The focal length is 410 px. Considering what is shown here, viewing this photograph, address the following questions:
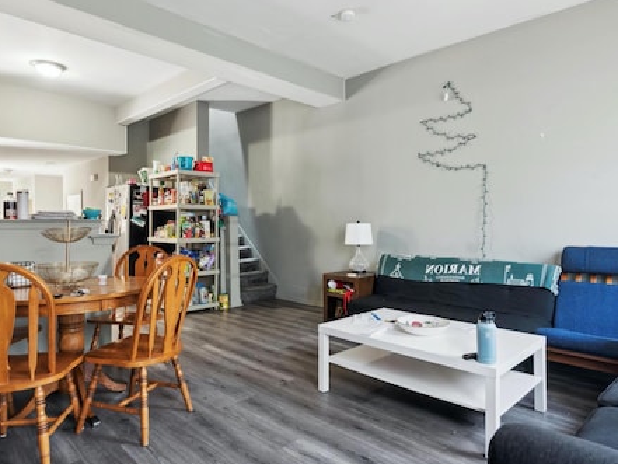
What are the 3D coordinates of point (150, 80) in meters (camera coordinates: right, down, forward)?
(-1.93, -1.84, 4.96)

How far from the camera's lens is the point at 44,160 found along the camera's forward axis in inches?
273

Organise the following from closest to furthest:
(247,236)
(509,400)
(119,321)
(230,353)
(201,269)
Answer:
1. (509,400)
2. (119,321)
3. (230,353)
4. (201,269)
5. (247,236)

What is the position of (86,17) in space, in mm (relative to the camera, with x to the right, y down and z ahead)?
(-1545, -1487, 2810)

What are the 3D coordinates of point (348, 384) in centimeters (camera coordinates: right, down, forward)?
(26, 103, 281)

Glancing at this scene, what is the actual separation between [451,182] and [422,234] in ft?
1.95

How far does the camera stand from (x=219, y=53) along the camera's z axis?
3.56 metres

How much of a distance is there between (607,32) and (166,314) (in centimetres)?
370

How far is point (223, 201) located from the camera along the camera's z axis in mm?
5448

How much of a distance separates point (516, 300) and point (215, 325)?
285 centimetres

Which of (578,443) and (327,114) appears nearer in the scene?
(578,443)

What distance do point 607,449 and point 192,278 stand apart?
1.99 m

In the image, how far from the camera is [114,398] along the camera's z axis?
2.53m

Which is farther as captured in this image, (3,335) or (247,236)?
(247,236)

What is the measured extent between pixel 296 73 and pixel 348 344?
9.05 feet

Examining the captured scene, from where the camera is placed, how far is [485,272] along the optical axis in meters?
3.54

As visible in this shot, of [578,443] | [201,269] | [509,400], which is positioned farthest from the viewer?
[201,269]

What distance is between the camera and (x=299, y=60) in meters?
4.28

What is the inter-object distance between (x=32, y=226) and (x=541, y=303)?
12.5 feet

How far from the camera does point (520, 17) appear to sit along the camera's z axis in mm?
3405

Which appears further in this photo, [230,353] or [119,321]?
[230,353]

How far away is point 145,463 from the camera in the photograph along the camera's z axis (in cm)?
189

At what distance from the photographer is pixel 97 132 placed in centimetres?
580
